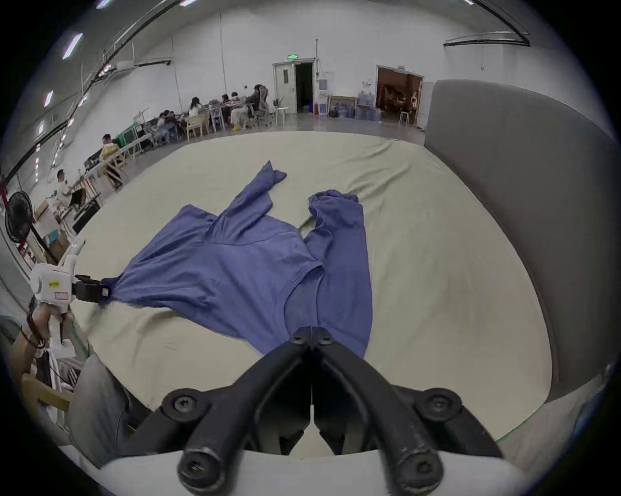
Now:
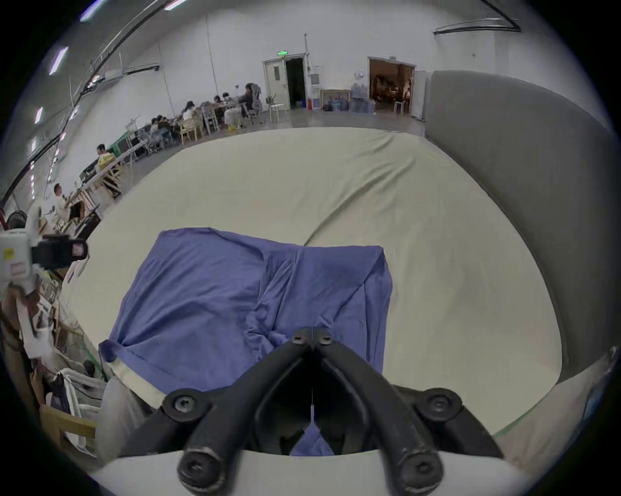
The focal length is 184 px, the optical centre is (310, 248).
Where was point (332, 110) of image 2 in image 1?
[337, 116]
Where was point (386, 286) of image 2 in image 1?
[369, 286]
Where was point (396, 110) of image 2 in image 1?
[402, 120]
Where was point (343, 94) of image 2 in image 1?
[349, 101]
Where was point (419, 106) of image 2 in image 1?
[424, 117]
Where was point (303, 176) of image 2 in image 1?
[298, 178]
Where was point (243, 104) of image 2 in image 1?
[249, 105]
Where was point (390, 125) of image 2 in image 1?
[393, 133]
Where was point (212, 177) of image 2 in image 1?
[212, 175]
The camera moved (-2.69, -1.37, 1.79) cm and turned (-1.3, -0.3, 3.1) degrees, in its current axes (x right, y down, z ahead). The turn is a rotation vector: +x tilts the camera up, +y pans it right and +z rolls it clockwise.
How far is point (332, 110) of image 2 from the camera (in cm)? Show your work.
Match in image 1: (337, 116)
Lens distortion: too large to triangulate
Depth by eye: about 480.5 cm
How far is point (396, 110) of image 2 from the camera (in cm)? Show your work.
Match in image 1: (402, 120)
Lens distortion: too large to triangulate
Depth by eye: about 518.1 cm
